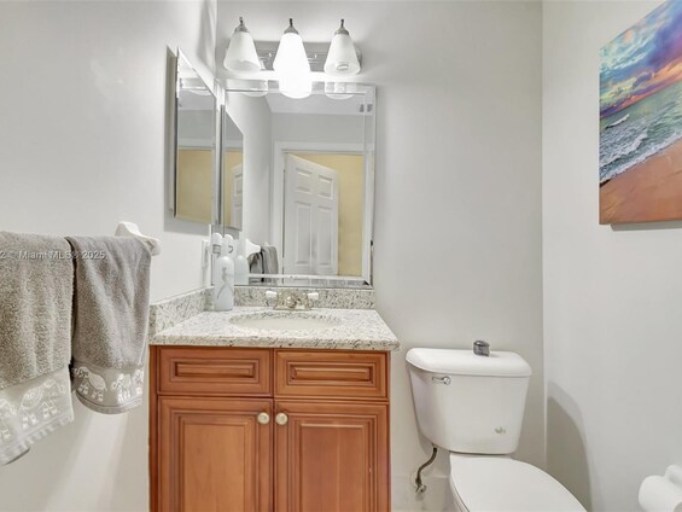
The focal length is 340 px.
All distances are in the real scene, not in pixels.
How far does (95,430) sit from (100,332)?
0.40 meters

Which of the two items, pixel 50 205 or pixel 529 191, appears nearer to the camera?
pixel 50 205

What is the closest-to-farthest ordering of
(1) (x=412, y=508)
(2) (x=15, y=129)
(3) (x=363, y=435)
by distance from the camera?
(2) (x=15, y=129) < (3) (x=363, y=435) < (1) (x=412, y=508)

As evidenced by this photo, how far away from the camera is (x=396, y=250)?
1.55m

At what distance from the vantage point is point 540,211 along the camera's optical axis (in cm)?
155

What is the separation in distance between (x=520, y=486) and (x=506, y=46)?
1768mm

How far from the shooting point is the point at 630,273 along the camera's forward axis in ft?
3.60

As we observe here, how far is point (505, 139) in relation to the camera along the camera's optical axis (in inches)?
61.0

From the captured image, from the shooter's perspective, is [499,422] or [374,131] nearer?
[499,422]

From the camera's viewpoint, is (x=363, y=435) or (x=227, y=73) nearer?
(x=363, y=435)

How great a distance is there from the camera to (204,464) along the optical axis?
1.02 m

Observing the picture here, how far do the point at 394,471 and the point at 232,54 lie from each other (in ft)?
6.46

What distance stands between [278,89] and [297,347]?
1.20m

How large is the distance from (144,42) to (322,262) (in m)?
1.02

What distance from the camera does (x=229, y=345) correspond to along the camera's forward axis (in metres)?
1.03

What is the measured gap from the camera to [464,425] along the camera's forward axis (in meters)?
1.27

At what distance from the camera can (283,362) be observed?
1.04 meters

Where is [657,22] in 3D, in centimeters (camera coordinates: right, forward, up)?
(91, 98, 67)

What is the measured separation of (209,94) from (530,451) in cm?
213

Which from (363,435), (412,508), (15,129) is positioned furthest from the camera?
(412,508)

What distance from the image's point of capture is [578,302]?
133cm

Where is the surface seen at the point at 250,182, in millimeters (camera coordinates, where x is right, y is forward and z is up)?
(-428, 1579, 346)

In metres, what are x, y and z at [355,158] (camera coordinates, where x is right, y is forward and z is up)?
(0.07, 1.57, 0.45)
